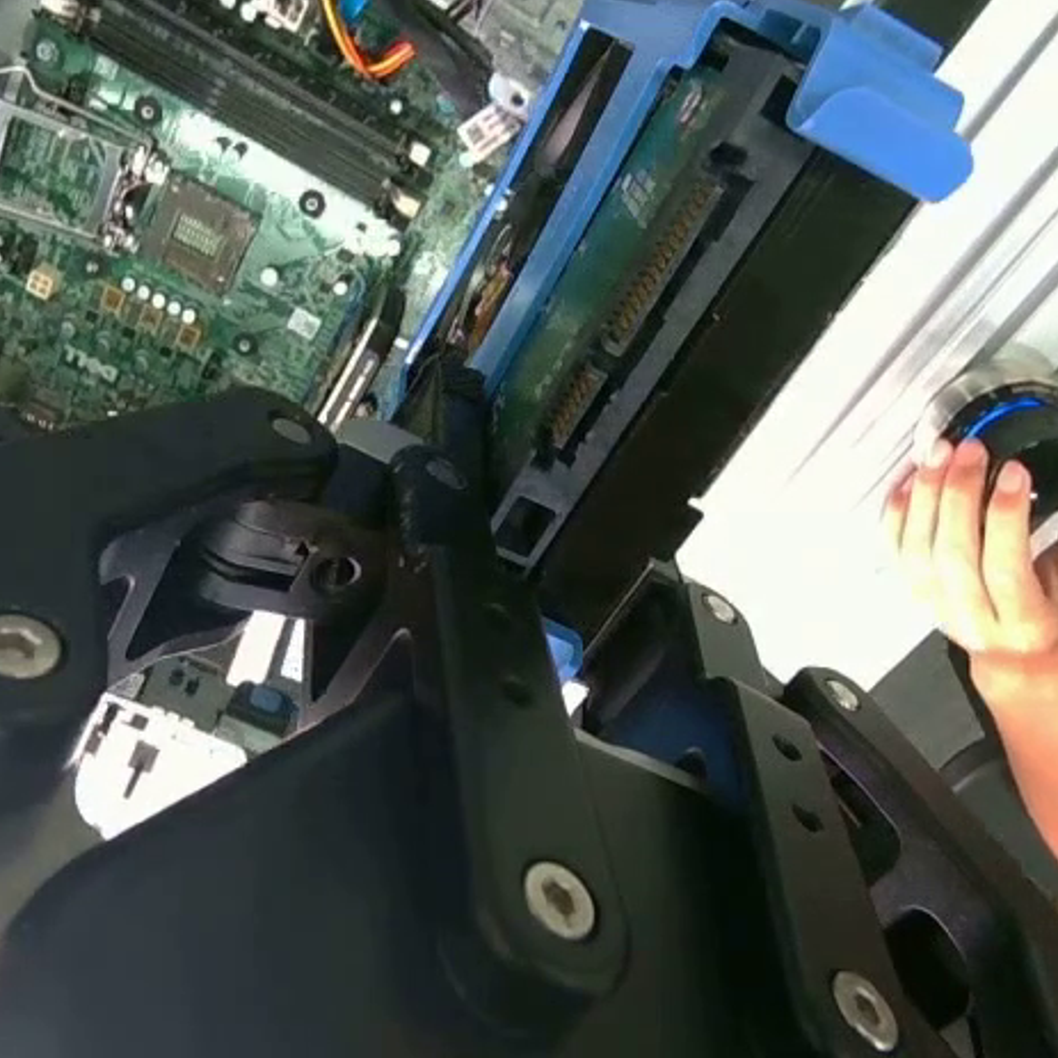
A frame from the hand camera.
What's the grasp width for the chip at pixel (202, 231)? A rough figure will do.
Looks like 41 mm.

